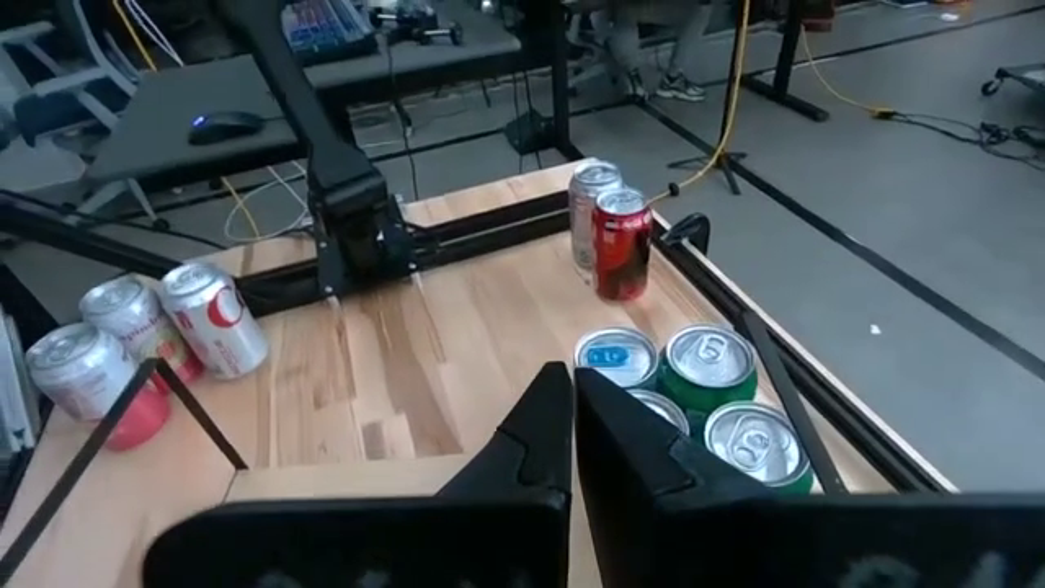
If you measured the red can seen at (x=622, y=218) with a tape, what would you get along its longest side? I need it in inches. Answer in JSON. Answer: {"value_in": 5.0}
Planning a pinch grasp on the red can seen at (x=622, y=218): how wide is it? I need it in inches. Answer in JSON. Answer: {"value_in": 2.3}
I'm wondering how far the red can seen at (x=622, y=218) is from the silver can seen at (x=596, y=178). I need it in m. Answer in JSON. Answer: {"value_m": 0.083}
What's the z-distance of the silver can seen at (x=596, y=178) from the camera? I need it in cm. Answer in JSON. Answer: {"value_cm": 62.1}
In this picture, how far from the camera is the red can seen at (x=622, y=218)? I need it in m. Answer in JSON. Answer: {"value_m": 0.563}
